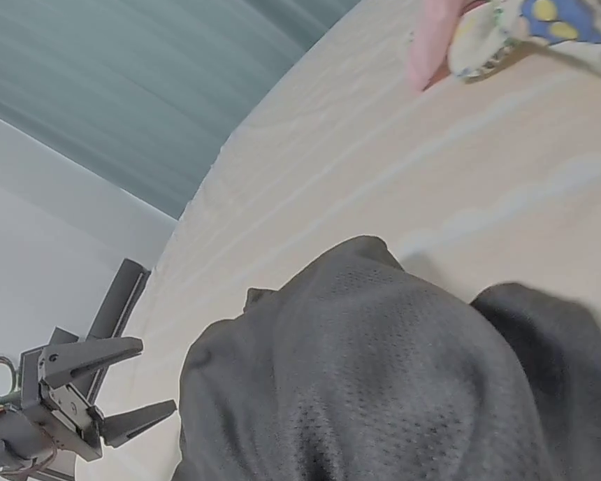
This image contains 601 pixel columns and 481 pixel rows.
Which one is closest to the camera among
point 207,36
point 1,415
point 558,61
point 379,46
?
point 558,61

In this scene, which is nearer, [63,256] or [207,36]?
[207,36]

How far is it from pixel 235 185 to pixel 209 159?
1606 millimetres

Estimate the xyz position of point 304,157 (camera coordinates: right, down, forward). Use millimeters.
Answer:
(4, -101, 455)

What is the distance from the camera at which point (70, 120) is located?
218.5cm

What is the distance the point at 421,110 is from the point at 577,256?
19.4 centimetres

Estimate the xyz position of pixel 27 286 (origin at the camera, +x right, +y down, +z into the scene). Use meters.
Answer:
(-1.838, 0.205, 2.136)

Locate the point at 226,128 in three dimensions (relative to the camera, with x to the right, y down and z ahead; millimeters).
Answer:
(-408, -625, 2035)

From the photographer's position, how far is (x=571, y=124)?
0.145 metres

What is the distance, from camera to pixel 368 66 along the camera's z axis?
1.538 ft

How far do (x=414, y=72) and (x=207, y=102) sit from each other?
1.835 metres

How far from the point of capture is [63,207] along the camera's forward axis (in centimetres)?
234.2

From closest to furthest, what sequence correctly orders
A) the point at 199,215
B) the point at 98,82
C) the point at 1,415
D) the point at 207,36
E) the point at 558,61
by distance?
the point at 558,61 → the point at 1,415 → the point at 199,215 → the point at 207,36 → the point at 98,82

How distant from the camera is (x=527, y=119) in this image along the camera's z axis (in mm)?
171

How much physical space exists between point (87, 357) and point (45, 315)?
2506mm

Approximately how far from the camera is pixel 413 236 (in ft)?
0.631

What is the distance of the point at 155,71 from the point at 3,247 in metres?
1.531

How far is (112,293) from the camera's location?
2.357 metres

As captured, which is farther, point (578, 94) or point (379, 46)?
point (379, 46)

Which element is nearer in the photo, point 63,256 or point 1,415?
point 1,415

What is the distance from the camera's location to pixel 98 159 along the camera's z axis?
2426 mm

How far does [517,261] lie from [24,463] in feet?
1.174

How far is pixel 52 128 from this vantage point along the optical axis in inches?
89.36
